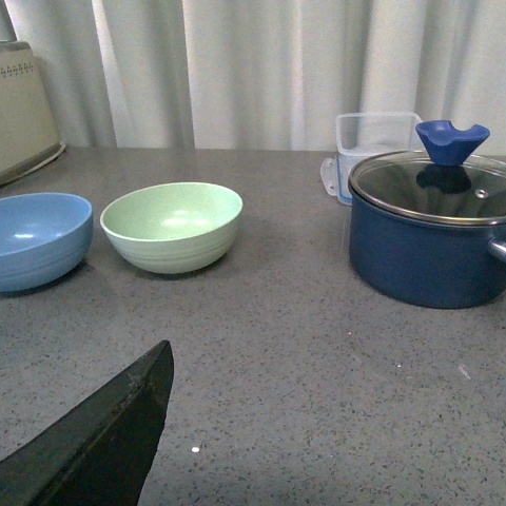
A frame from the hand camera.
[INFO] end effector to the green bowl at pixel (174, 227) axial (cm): 34.3
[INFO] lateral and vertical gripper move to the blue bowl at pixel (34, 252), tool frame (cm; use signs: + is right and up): -22.9, -9.7
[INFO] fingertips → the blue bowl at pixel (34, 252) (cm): 33.3
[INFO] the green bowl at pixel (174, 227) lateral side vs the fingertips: left
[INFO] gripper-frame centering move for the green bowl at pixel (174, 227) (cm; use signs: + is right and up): -15.1, -13.3
